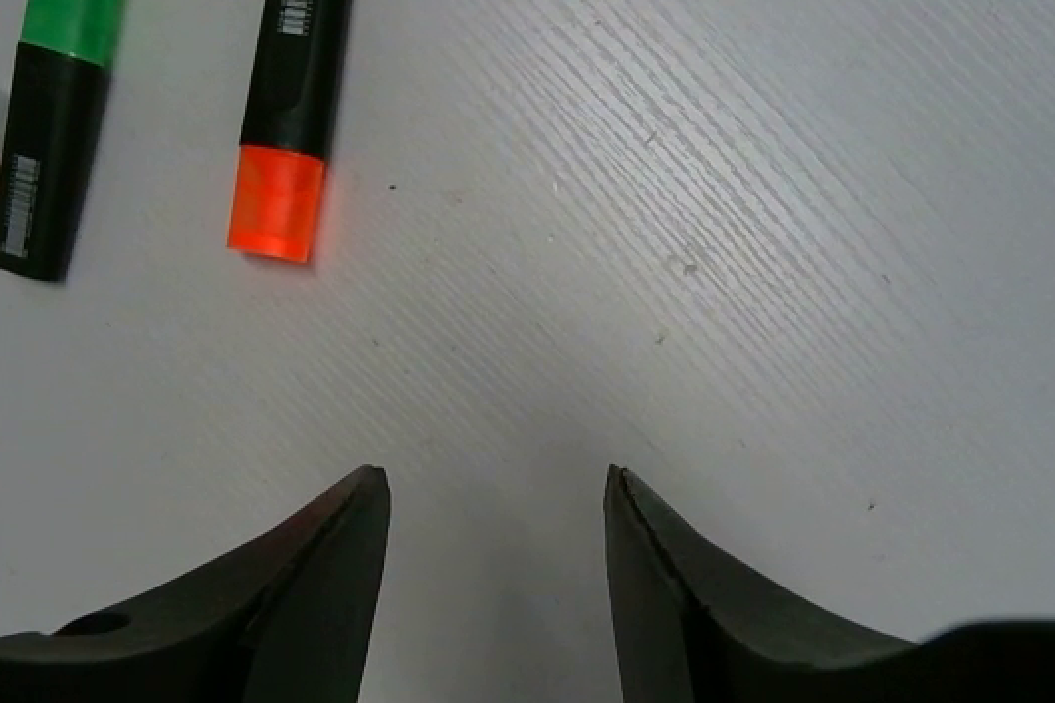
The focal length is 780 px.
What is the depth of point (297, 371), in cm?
25.9
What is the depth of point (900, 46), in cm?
22.4
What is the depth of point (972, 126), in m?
0.224
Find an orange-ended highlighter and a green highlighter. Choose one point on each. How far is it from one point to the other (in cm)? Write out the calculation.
Orange-ended highlighter: at (291, 114), depth ≈ 23.6 cm
Green highlighter: at (74, 14), depth ≈ 24.3 cm
Offset in the image plane ≈ 7.9 cm
Depth offset = 24.3 − 23.6 = 0.7 cm
Total distance = √(offset in the image plane² + depth offset²) = √(7.9² + 0.7²) = 7.9 cm
